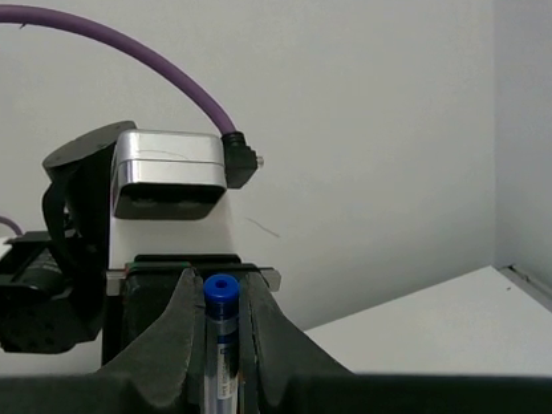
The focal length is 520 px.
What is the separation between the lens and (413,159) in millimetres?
910

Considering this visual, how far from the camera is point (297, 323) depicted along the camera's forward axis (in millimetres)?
979

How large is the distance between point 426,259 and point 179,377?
97.7 centimetres

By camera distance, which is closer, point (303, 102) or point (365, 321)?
point (303, 102)

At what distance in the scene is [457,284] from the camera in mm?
902

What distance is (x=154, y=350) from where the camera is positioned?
88 millimetres

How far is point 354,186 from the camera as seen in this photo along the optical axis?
897mm

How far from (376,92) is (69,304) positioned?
656 mm

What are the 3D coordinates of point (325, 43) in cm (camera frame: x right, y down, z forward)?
(7.2, -24.2, 78.1)

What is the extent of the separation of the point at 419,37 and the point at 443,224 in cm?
34.6

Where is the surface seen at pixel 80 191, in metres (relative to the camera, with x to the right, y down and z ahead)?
(-0.102, -0.008, 0.265)

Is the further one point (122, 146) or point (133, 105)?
point (133, 105)

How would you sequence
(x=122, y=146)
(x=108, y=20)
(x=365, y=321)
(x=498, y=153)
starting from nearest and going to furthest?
(x=122, y=146) → (x=108, y=20) → (x=365, y=321) → (x=498, y=153)

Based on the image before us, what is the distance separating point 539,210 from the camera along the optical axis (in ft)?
2.912

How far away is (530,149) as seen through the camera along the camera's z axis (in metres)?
0.868

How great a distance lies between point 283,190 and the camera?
859 millimetres

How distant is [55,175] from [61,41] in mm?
483

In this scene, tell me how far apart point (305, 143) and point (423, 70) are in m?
0.220

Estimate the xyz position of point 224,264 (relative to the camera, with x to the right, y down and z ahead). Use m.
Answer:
(-0.022, 0.025, 0.226)

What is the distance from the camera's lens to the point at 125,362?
0.271 feet

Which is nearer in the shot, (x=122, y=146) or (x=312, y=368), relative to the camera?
(x=312, y=368)

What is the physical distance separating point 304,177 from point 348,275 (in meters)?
0.220

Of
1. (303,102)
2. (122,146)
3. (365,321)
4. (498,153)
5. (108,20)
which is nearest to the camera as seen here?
(122,146)
